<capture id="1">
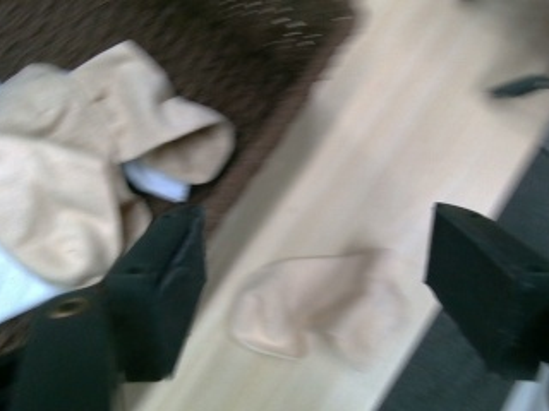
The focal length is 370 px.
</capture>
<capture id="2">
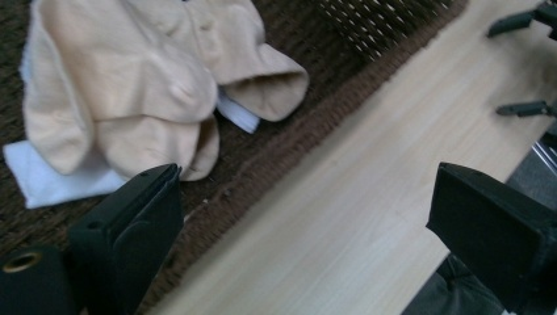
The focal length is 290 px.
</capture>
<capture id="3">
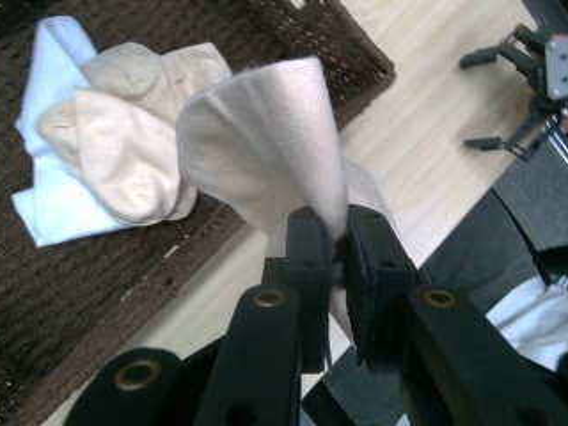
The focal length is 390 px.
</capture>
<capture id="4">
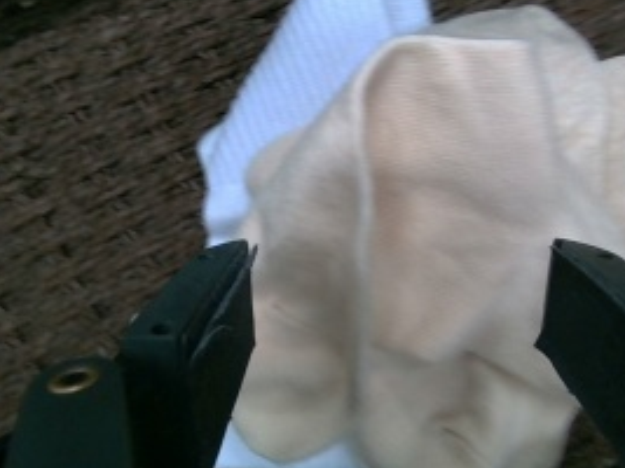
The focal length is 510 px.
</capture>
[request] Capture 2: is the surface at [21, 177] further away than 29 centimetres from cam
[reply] Nope
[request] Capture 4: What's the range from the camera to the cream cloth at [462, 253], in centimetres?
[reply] 12.1 centimetres
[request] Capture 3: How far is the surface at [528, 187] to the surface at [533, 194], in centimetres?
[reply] 3.5 centimetres
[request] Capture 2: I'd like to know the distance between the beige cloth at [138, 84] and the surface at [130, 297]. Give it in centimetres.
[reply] 15.5 centimetres
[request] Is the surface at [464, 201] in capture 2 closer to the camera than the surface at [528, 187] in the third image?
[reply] Yep
